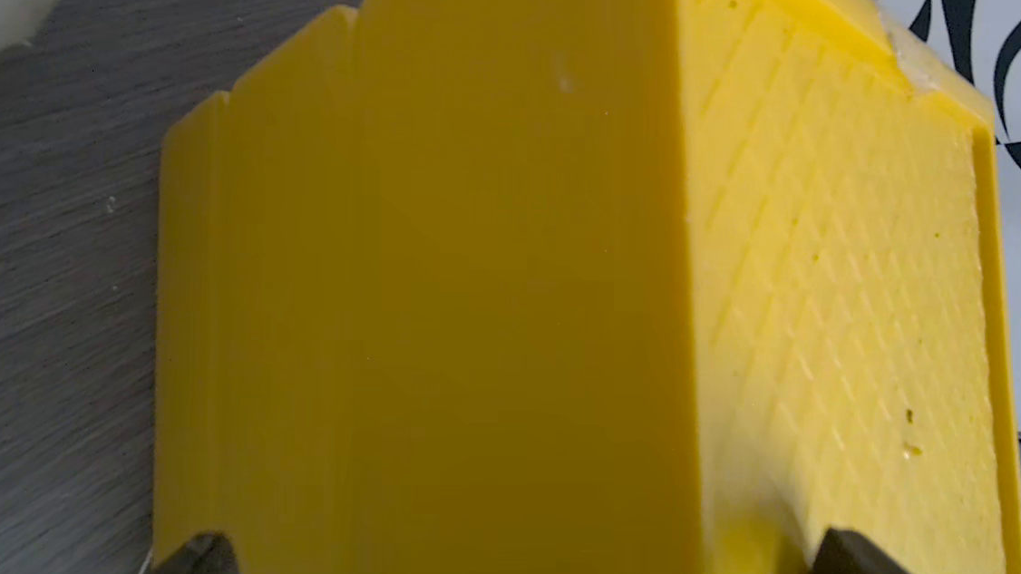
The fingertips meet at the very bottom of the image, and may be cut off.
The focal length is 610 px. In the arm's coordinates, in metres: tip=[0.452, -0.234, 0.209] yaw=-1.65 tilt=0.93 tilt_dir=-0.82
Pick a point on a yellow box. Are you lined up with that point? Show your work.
Yellow box: at (585, 288)
Where the gripper would land if lowered straight down: (514, 568)
Error right in the image ≈ -0.005 m (as if seen from straight overhead; perspective puts the point's pixel right of the landing spot)
Error up in the image ≈ 0.040 m
Image right, in the arm's axes = (cos(yaw), sin(yaw)) = (cos(-1.65), sin(-1.65)) = (-0.079, -0.997)
Image up, in the arm's axes = (-sin(yaw), cos(yaw)) = (0.997, -0.079)
Move = error right × image right + error up × image up = -0.005 × (-0.079, -0.997) + 0.040 × (0.997, -0.079) = (0.040, 0.002) m
New position = tip + move = (0.452, -0.234) + (0.040, 0.002) = (0.492, -0.232) m
Length of the move = √(0.040² + 0.002²) = 0.040 m
Lined up (within 0.02 m)? 0.040 ≥ 0.02, so no
